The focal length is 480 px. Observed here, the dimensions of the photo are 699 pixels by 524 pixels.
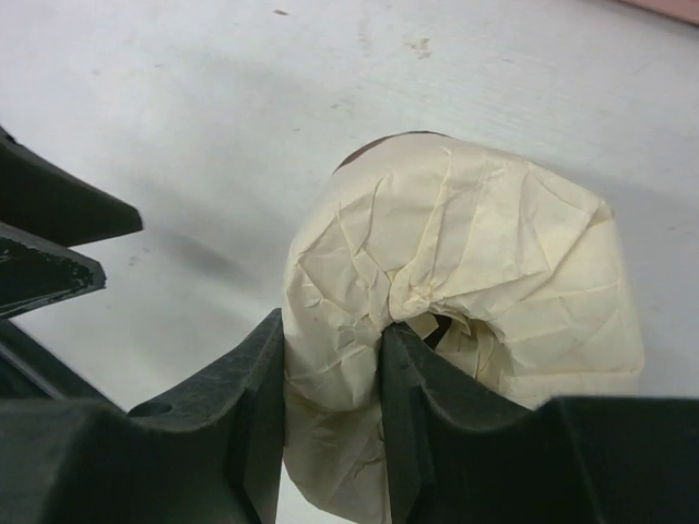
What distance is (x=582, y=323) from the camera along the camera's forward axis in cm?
12.1

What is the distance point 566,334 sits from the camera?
12.2cm

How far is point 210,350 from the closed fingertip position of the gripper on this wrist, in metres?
0.241

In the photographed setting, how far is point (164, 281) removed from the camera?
0.384 meters

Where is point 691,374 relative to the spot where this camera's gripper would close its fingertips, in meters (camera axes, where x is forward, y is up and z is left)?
(0.112, -0.044, -0.194)

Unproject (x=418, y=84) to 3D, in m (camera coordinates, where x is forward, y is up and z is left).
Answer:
(0.336, 0.126, -0.049)

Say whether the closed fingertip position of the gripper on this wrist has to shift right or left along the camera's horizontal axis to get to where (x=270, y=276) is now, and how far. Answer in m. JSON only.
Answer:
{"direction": "left", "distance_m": 0.054}

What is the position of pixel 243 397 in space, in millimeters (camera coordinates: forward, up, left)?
(79, -23, 18)

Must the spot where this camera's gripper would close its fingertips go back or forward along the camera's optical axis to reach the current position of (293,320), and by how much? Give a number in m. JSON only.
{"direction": "back", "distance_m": 0.031}

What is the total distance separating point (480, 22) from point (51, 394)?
0.450 m

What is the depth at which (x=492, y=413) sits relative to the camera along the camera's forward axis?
0.071 meters

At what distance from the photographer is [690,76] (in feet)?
0.922

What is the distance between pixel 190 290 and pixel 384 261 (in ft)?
0.952

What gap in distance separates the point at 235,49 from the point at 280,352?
0.351 m

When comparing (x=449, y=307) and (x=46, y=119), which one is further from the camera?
(x=46, y=119)

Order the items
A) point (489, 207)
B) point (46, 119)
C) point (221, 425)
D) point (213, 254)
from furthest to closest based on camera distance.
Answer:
point (46, 119), point (213, 254), point (489, 207), point (221, 425)

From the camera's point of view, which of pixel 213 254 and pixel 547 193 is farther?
pixel 213 254

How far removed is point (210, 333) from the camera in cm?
36.4

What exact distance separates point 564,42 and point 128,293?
1.238 ft

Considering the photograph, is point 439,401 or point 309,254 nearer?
point 439,401

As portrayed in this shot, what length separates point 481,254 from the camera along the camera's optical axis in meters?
0.117

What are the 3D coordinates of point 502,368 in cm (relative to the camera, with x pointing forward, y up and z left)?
(12.7, -2.8, -4.1)

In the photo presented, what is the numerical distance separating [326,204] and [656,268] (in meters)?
0.240

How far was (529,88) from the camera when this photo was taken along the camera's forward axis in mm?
311

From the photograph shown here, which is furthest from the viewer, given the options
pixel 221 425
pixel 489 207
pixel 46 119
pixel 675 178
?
pixel 46 119

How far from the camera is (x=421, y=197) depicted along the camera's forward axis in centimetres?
11.7
